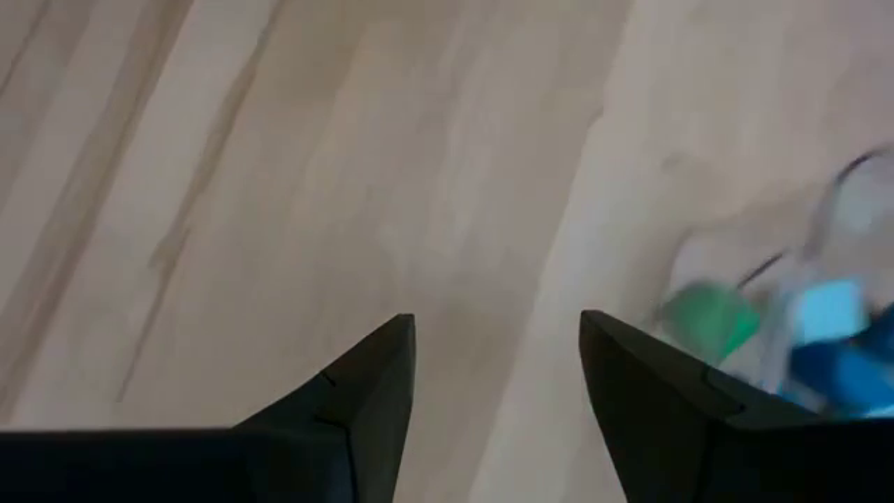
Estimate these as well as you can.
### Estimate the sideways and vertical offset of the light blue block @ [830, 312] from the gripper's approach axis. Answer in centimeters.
right: 19.3 / down: 5.7

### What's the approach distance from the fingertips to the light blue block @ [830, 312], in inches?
4.7

